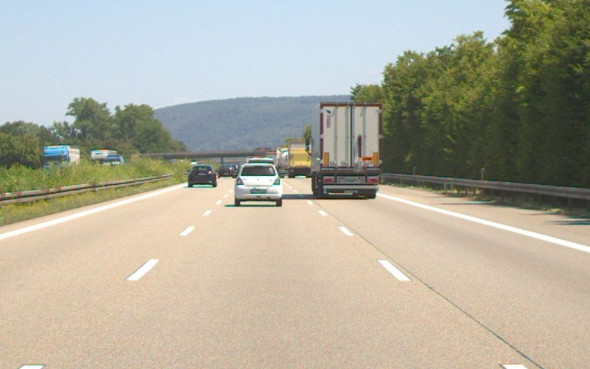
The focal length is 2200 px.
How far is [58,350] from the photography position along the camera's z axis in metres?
17.6

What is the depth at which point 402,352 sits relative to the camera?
17507mm

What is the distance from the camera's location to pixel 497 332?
19.6 metres

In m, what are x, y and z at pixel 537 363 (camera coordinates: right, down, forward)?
(1.82, 1.34, 16.56)

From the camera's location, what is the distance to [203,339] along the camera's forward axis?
18.7m

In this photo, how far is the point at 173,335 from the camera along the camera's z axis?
1926 cm

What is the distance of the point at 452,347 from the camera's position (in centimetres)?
1798

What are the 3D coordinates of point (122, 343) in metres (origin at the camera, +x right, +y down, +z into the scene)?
(-1.42, 1.30, 18.21)

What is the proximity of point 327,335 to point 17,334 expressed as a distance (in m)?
2.71

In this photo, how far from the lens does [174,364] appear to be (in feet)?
53.8

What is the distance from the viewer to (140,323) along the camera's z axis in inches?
802

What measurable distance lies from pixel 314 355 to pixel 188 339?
1.76m

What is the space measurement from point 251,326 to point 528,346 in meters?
3.06

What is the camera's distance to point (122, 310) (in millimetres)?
22246

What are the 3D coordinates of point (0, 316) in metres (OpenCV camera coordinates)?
(-2.83, 1.26, 21.15)
